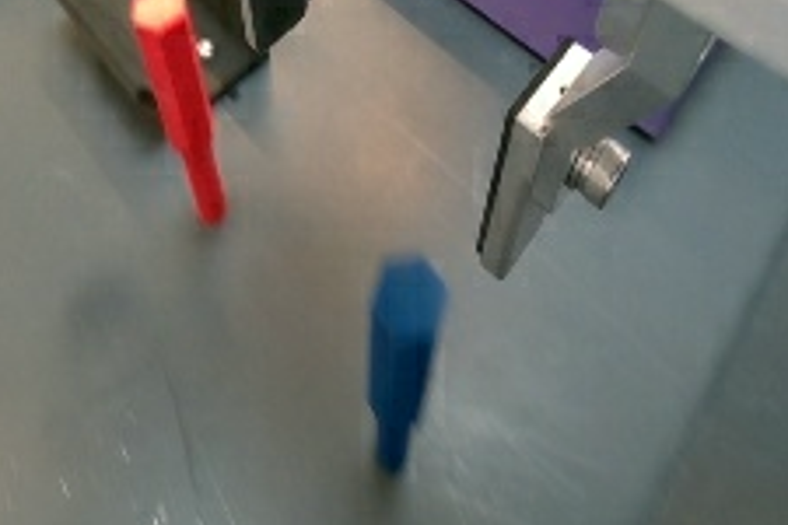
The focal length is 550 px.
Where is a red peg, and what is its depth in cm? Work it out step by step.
Pixel: (159, 15)
Endpoints: (162, 109), (205, 96)
Size in the image = √((205 - 162)² + (109 - 96)²) = 45 px
True size ≈ 1.9 cm
Depth = focal length · true size / size in the image = 550 · 1.9 / 45 = 23.2 cm
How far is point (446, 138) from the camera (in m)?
0.318
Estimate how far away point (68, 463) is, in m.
0.236
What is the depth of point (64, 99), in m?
0.336
